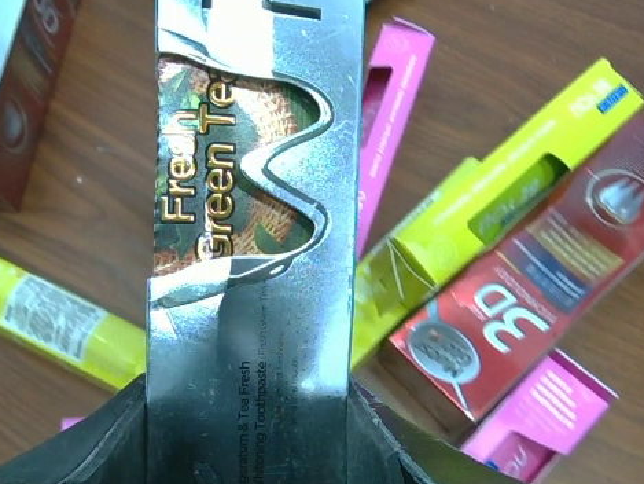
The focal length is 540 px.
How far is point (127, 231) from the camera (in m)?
0.343
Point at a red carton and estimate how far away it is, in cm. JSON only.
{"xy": [475, 340], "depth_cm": 26.5}
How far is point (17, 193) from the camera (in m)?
0.350
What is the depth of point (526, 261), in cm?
27.6
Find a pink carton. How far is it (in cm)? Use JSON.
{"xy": [536, 428], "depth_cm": 25.9}
